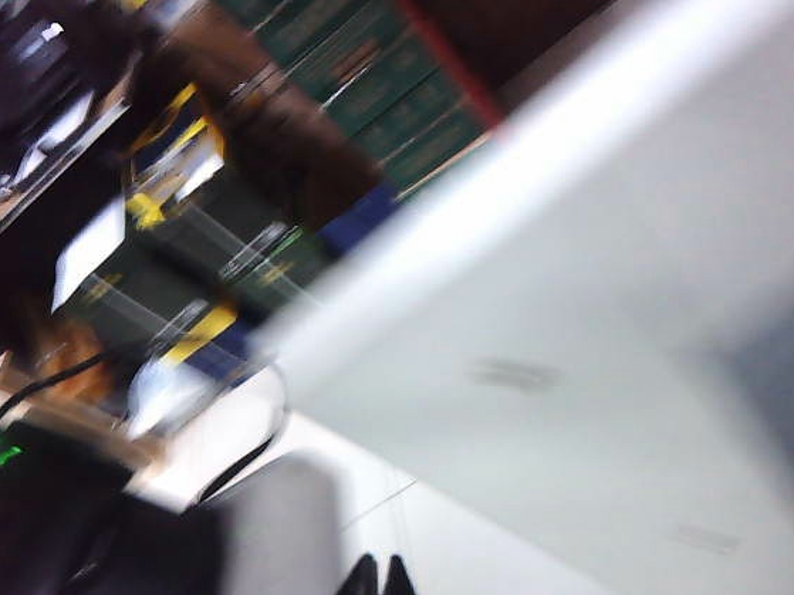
[request] What's the span of the box seen at (374, 27) along its longest direction? Roughly is fine.
[reply] 15 centimetres
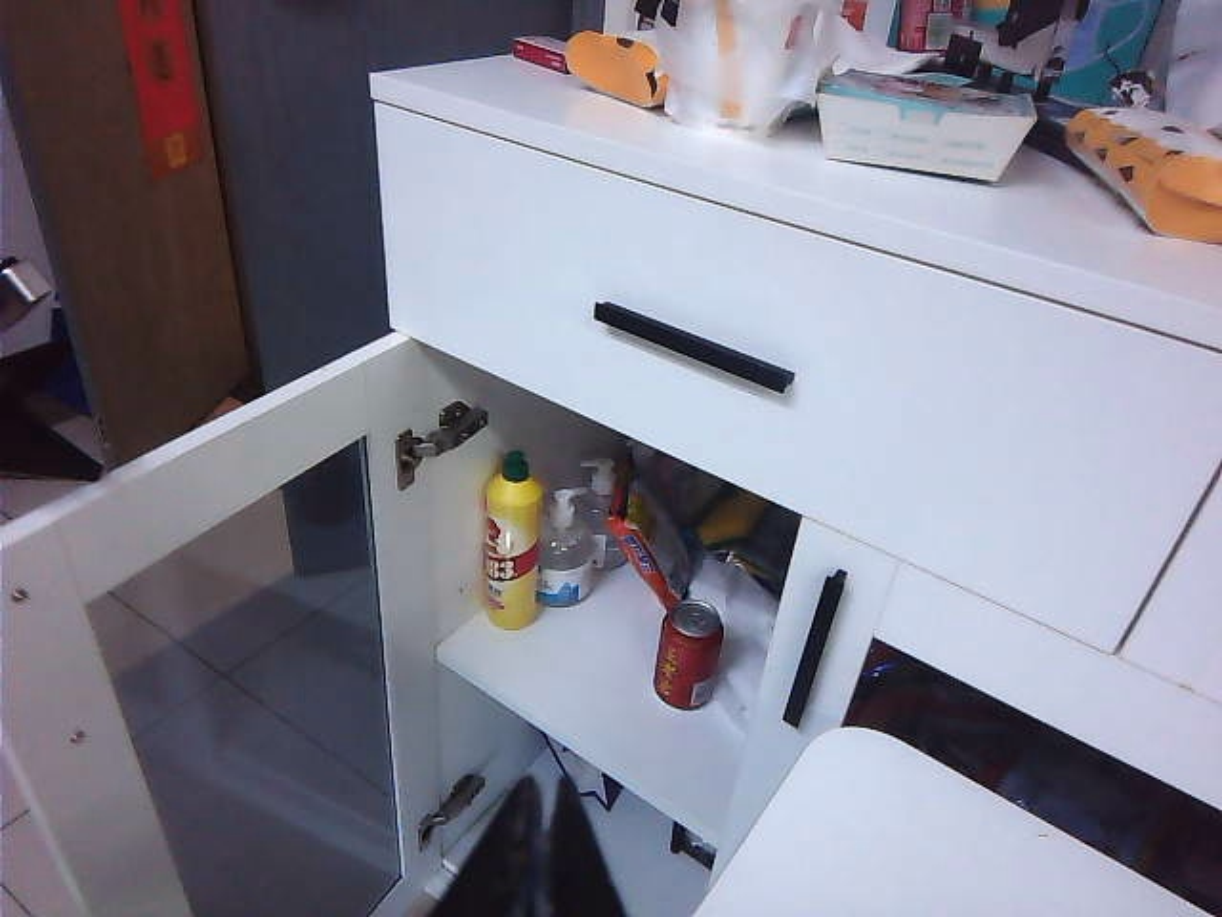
[request] What's the span of the red can seen at (690, 648) along its longest direction? Roughly is fine.
[reply] 12 centimetres
